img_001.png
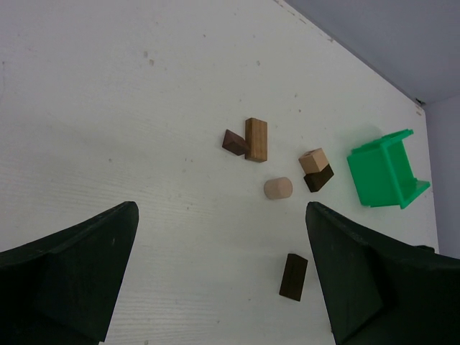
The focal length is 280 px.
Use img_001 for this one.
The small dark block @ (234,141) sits 36.3 cm from the camera.
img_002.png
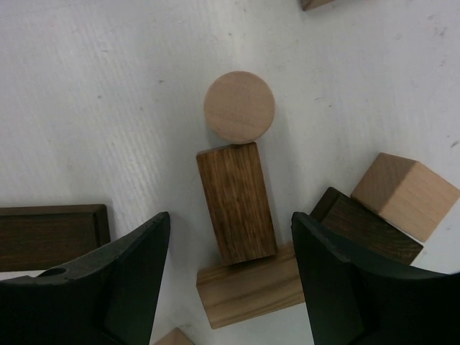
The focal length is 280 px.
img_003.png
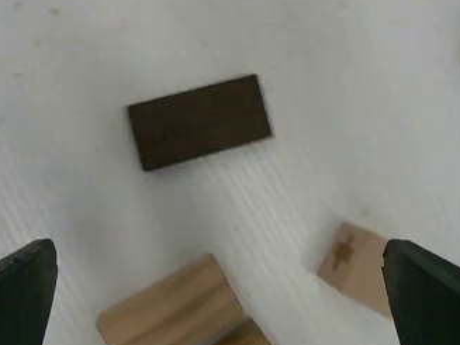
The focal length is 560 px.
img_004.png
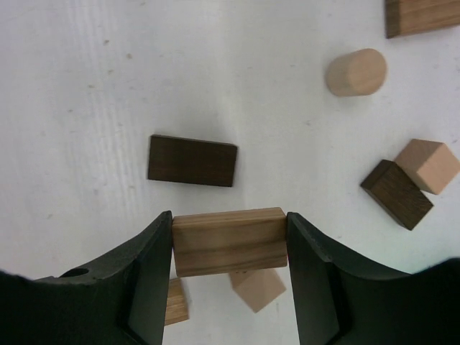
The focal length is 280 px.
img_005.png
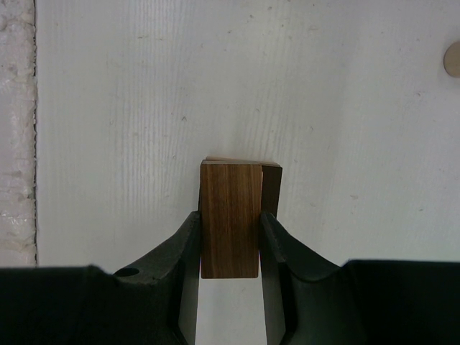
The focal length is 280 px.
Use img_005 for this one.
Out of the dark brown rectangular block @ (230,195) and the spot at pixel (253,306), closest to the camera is the dark brown rectangular block @ (230,195).
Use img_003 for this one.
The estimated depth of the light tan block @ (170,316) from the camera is 23.9 cm.
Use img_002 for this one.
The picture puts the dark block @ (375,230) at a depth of 14.8 cm.
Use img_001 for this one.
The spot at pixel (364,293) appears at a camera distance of 8.2 cm.
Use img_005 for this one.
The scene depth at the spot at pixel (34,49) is 20.7 cm.
